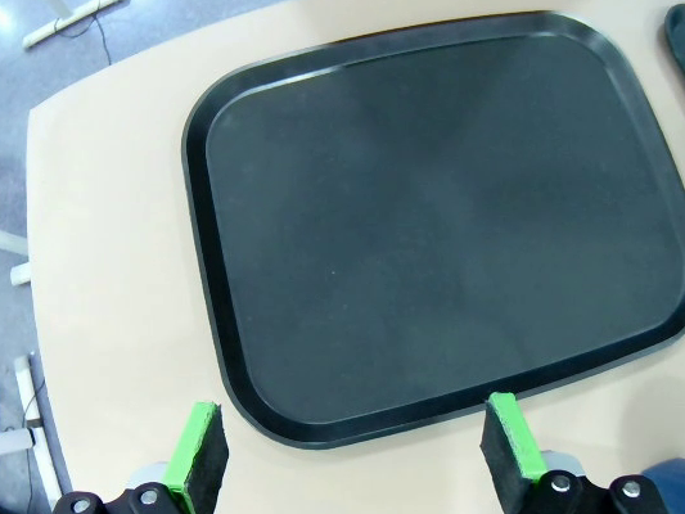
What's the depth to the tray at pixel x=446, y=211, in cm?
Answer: approximately 29.8 centimeters
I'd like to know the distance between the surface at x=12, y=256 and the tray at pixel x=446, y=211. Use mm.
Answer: approximately 1539 millimeters
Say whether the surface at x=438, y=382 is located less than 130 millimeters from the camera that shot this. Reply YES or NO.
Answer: NO
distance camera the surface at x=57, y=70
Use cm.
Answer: approximately 144.2 centimeters
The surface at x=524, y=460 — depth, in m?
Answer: approximately 0.098 meters
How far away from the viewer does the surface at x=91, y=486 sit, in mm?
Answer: approximately 284 millimeters
